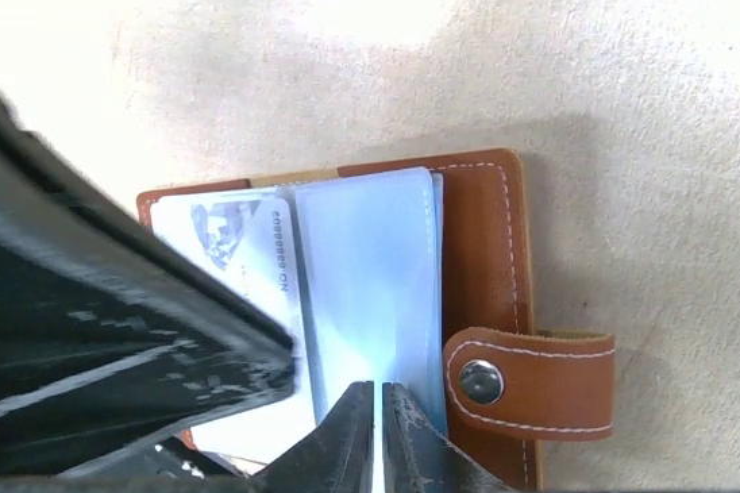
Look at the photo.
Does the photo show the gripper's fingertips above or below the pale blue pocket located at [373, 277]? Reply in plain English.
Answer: In the photo, the gripper's fingertips are below the pale blue pocket located at [373, 277].
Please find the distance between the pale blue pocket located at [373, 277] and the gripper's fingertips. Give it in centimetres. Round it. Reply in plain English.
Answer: The gap between the jaw tips and the pale blue pocket located at [373, 277] is about 3cm.
